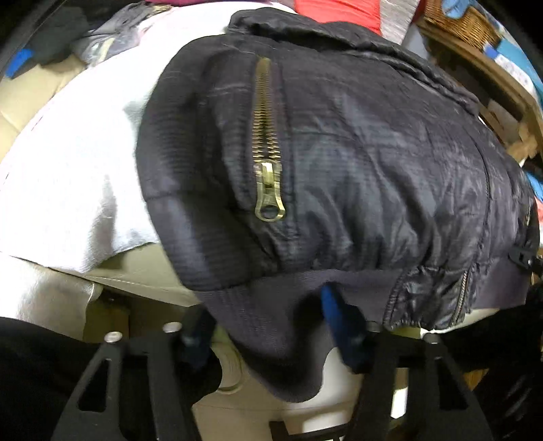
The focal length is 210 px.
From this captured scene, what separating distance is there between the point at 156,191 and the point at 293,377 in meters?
0.107

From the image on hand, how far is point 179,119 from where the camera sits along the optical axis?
8.4cm

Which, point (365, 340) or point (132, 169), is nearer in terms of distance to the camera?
point (365, 340)

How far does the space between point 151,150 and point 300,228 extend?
76 mm

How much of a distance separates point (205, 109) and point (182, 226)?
6.6 centimetres

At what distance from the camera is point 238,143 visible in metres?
0.090

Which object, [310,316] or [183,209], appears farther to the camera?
[310,316]

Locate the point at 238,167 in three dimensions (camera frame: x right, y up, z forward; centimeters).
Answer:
(-1.5, 2.9, 8.9)

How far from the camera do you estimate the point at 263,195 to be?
0.289ft

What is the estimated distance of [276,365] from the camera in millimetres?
85

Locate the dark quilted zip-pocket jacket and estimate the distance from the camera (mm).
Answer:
(339, 152), 86 mm

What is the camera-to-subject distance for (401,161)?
91 mm

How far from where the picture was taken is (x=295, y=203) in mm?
89

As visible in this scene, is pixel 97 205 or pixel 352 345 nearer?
pixel 352 345

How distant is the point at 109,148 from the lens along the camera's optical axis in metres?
0.092

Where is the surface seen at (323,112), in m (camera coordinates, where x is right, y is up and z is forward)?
(0.027, 0.062, 0.092)

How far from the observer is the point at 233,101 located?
9.4 cm
